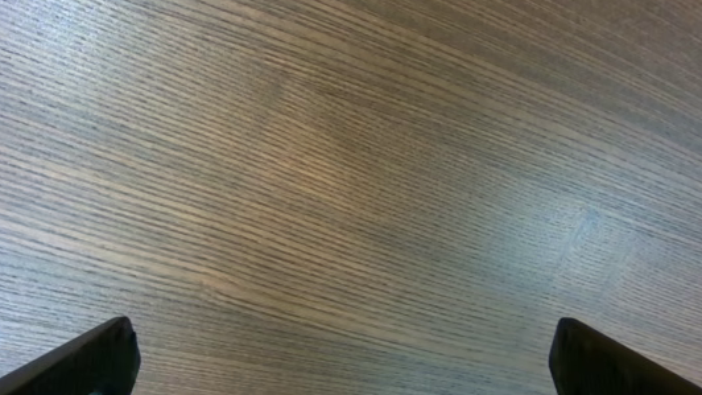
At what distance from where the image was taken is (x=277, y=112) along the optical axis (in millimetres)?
171

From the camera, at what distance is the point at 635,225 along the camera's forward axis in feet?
0.74

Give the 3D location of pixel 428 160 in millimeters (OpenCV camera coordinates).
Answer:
(34, -17, 191)

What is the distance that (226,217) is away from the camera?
17.6 centimetres

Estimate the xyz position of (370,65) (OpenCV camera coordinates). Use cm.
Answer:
(0.8, -5.4, 17.4)

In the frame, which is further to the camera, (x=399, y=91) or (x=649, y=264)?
(x=649, y=264)

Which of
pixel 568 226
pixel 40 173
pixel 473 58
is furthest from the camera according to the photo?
pixel 568 226

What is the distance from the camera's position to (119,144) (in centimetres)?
16.0

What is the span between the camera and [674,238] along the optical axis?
0.773ft

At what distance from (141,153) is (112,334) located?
3.71 inches

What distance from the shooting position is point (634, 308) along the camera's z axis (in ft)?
0.79

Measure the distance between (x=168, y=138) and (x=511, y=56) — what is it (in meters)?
0.15

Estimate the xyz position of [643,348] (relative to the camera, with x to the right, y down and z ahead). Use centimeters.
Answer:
(17.0, 8.8, 25.1)

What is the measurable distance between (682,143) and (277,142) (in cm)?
20.7

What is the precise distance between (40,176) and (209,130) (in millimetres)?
64

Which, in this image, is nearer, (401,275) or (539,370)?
(401,275)

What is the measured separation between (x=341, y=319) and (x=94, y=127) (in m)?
0.13

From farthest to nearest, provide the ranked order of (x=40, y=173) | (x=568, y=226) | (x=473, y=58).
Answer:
(x=568, y=226) > (x=473, y=58) > (x=40, y=173)

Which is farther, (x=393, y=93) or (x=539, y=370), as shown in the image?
(x=539, y=370)

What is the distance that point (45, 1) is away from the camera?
0.14 m

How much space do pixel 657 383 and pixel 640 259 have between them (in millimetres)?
201

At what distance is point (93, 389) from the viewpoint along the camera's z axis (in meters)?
0.08

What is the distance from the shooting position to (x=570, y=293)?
0.749 ft
